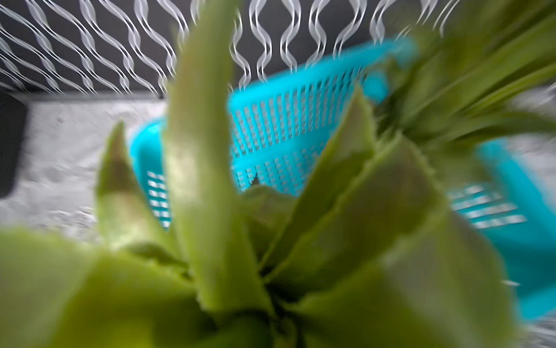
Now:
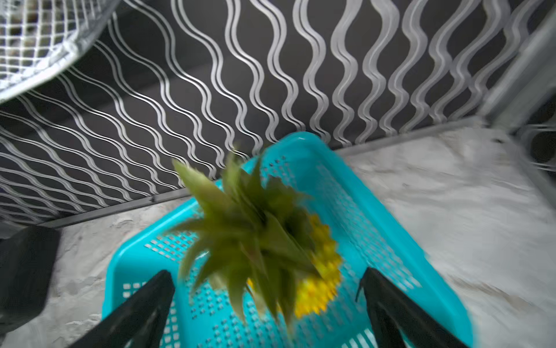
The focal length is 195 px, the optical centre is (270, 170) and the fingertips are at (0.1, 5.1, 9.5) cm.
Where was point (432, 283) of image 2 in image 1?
[542, 216]
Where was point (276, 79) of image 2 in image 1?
out of view
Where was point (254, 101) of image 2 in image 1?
out of view
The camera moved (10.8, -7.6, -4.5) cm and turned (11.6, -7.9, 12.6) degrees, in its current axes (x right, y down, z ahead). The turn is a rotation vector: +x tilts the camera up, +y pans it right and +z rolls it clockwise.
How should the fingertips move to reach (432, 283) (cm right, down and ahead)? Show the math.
Match in image 1: (542, 216)
Lens distortion: small
Corrected for the turn = (542, 216) rotated by (-11.6, 7.9, -12.6) degrees = (668, 193)
Disparity in x = 668 - 432 = 236 px
Pixels from centre = 668 - 270 = 398 px
Depth = (focal length · move right - pixels from centre · move ahead) / disparity = (195 · 10.8 - 398 · (-4.5)) / 236 = (2106 - (-1791)) / 236 = 3897 / 236 = 16.5 cm
Right of the camera ≈ 13.8 cm
Down from the camera ≈ 8.9 cm
Offset = (right, down, depth) - fingertips = (13.8, 8.9, 16.5) - (0.1, 5.1, 9.5) = (13.7, 3.8, 7.0) cm
Between the fingers? no
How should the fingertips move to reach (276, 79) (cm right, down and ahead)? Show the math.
Match in image 1: out of view, so can't triangulate
Estimated depth ≈ 28.7 cm
Right of the camera ≈ 0.9 cm
Down from the camera ≈ -12.6 cm
Offset = (right, down, depth) - fingertips = (0.9, -12.6, 28.7) - (0.1, 5.1, 9.5) = (0.8, -17.7, 19.2) cm
Between the fingers? no
